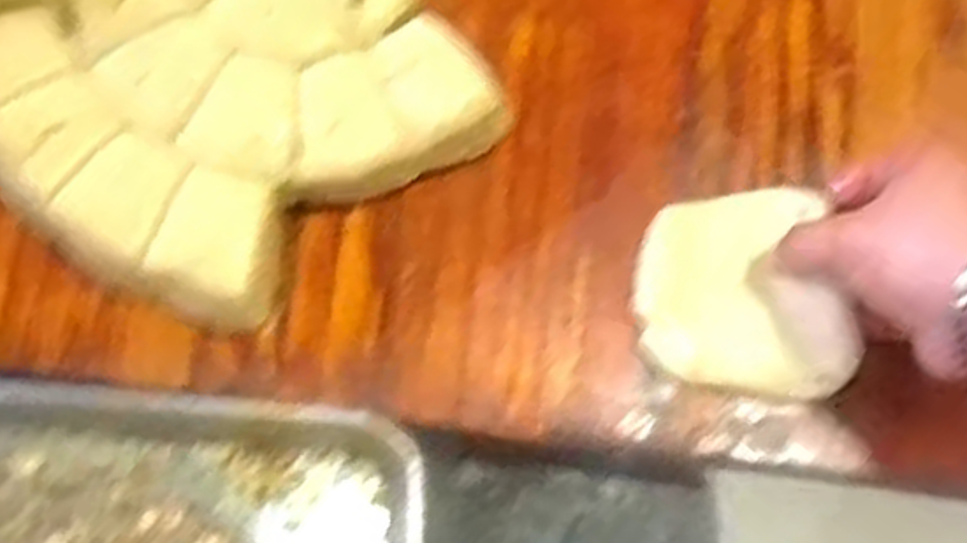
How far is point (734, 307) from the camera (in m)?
0.555
